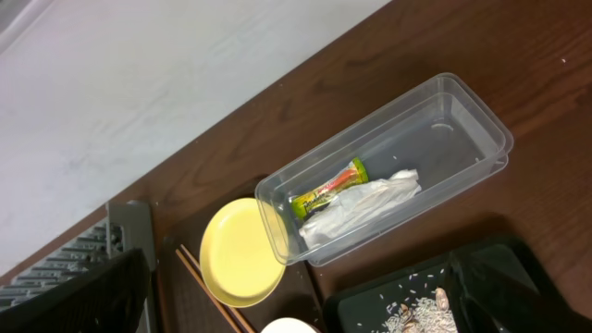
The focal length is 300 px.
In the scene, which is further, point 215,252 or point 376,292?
point 215,252

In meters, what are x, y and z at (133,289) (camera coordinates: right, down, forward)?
(-0.048, 0.038, 0.090)

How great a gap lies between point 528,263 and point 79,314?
44.3cm

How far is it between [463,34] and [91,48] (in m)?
0.601

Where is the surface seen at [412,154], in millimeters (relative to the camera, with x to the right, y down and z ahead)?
(184, -17, 464)

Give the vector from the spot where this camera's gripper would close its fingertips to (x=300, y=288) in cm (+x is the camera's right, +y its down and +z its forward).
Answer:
(1.1, 16.1, 38.3)

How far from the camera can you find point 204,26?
0.496 meters

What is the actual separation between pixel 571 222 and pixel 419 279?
0.190 metres

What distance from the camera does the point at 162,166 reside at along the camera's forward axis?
28.58 inches

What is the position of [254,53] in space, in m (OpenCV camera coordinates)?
(-0.073, -0.214, 0.572)

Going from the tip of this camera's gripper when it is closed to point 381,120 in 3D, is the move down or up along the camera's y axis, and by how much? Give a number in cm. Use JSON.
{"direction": "up", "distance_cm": 10.3}

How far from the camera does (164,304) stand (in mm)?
589

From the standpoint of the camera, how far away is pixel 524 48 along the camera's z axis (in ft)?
1.462

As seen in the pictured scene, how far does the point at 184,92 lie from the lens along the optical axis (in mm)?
588

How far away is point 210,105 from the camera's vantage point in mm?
639

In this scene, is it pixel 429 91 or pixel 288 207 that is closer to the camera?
pixel 429 91

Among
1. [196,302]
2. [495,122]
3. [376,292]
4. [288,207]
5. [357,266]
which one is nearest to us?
[495,122]

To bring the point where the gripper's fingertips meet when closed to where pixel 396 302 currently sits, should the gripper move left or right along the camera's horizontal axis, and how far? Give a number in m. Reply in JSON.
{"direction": "right", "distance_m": 0.141}

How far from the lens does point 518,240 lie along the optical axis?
366 millimetres

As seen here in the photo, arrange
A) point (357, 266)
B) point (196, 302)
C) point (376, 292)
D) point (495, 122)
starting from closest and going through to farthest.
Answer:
point (495, 122)
point (376, 292)
point (357, 266)
point (196, 302)

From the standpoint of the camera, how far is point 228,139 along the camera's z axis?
655mm

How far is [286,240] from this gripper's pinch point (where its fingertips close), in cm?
37.4

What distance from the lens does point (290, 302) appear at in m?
0.478

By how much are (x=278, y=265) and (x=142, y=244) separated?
1.048ft

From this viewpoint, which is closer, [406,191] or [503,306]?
[503,306]

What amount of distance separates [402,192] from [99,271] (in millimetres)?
419

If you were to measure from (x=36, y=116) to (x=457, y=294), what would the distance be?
2.213 ft
